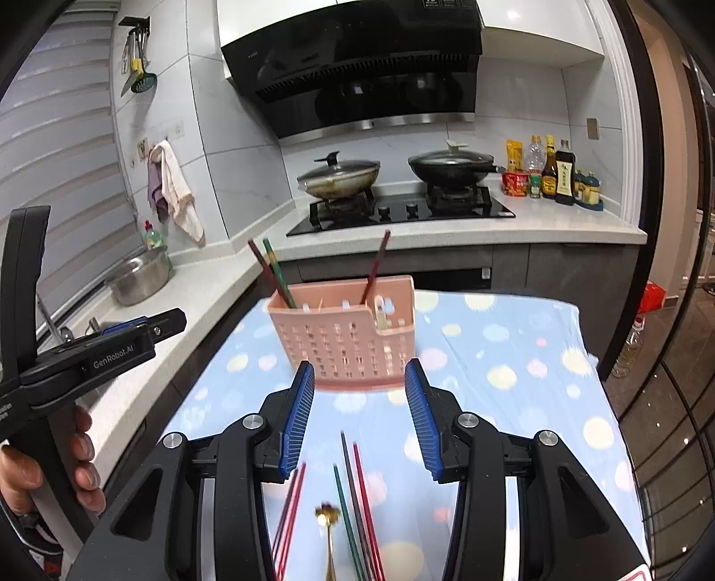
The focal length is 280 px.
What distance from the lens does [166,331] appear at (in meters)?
0.157

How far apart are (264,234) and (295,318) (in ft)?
2.533

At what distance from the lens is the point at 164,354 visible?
1.416 feet

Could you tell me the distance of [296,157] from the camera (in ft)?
3.948

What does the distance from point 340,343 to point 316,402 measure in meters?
0.108

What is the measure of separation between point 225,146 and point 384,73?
2.153 ft

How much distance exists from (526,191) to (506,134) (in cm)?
30.2

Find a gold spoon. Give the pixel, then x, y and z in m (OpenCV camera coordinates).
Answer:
[327, 521], at (-0.034, 0.233, 0.222)

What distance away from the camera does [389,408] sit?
0.354 meters

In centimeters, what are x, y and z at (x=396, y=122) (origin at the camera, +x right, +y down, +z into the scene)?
(15.9, -75.9, 99.8)

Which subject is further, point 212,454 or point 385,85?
point 385,85

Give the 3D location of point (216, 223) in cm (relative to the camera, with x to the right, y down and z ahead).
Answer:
(-47.1, -25.6, 80.8)

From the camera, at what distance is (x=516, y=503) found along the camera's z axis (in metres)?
0.200

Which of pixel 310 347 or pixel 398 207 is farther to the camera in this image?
pixel 398 207

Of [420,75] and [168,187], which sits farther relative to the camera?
[420,75]

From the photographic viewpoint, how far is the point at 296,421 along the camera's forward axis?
0.278 ft

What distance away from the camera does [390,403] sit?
1.181ft

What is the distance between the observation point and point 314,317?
0.327 meters

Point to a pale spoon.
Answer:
(380,313)
